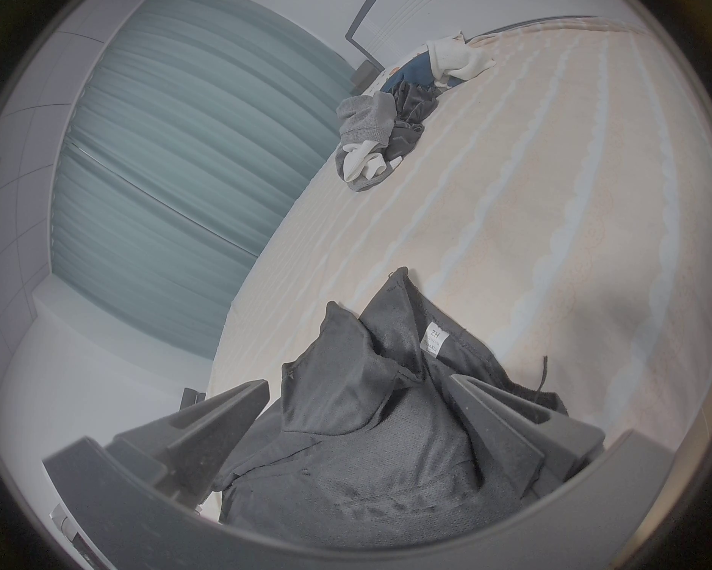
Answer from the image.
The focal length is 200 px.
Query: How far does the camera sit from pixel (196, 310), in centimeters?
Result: approx. 165.9 centimeters
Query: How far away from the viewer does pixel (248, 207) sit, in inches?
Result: approx. 53.5 inches
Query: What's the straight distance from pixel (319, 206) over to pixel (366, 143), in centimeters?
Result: approx. 33.0 centimeters
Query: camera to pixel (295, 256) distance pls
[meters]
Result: approx. 0.535 meters
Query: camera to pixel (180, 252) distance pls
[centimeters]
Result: approx. 133.7 centimeters
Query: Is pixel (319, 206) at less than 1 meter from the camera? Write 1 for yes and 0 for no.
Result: 1
